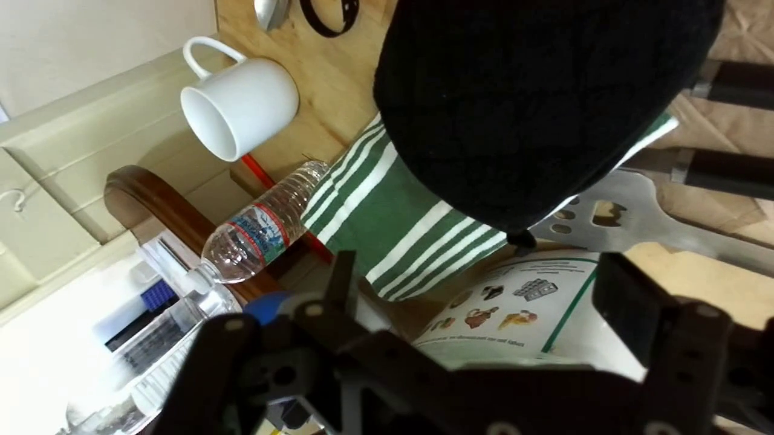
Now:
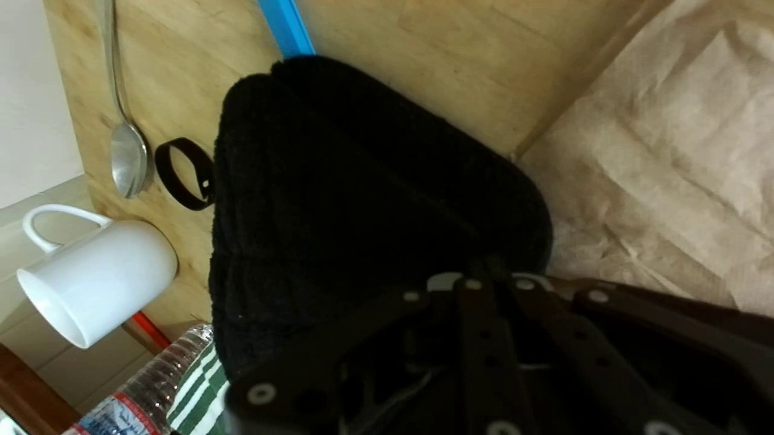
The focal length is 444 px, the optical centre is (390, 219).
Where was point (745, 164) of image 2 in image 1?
out of view
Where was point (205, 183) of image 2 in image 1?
[347, 6]
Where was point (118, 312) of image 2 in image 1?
[258, 133]
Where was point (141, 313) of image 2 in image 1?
[254, 157]
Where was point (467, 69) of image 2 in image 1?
out of view
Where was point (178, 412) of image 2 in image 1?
[307, 216]
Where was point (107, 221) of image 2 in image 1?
[243, 58]
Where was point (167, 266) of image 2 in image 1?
[291, 101]
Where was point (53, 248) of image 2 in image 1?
[207, 74]
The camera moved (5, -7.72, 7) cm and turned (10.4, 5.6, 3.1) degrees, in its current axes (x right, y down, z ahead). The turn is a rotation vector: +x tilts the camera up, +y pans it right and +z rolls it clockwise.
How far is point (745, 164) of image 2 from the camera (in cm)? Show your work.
In image 1: out of view, so can't triangulate
Estimated depth ≈ 14.8 cm
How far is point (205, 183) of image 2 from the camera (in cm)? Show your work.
In image 1: (347, 6)
Lens distortion: small
With the camera's turn undone = (347, 6) rotated by (-10.4, -5.6, -3.1) degrees = (298, 99)
Parallax in x = 298 - 205 = 93 px
Pixels from centre = 298 - 390 = -92 px
Depth = (focal length · move right - pixels from centre · move ahead) / parallax = (444 · 5 - (-92) · 7) / 93 = (2220 - (-644)) / 93 = 2864 / 93 = 30.8 cm
